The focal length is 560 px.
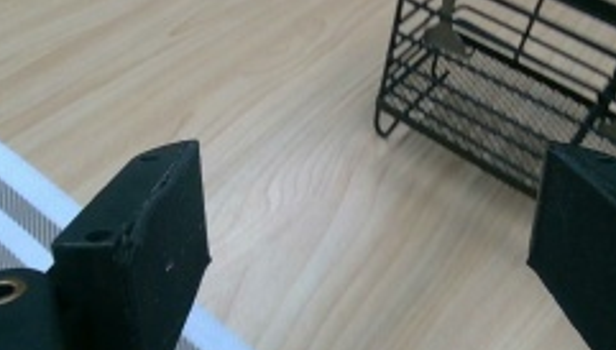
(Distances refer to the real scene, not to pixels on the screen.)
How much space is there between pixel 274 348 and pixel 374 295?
2.07 inches

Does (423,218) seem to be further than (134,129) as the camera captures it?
No

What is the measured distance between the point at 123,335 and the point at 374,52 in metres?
0.318

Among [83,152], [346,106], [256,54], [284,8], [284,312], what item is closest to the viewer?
[284,312]

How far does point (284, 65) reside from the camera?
0.358m

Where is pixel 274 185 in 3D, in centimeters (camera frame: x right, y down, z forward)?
(-1.7, 0.6, 29.6)

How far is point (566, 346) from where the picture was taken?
0.796 feet

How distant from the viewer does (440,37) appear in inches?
11.74

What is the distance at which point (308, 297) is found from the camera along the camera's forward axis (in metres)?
0.256

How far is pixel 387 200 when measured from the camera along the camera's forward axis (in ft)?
0.958

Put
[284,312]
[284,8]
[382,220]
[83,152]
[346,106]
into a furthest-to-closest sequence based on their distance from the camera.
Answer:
[284,8], [346,106], [83,152], [382,220], [284,312]

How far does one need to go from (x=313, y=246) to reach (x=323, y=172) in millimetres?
48

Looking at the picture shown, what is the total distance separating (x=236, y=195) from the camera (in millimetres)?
292

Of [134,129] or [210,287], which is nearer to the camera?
[210,287]

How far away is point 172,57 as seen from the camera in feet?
1.178

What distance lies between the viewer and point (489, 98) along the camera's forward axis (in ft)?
1.118

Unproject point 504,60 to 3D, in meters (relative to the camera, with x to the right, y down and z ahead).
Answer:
(0.120, -0.070, 0.334)

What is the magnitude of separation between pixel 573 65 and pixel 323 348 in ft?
0.882

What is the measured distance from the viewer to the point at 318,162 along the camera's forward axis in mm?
308

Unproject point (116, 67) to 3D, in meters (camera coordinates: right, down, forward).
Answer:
(-0.117, -0.066, 0.351)

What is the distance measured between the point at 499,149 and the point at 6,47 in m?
0.310

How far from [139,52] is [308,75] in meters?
0.108

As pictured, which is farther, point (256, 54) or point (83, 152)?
point (256, 54)
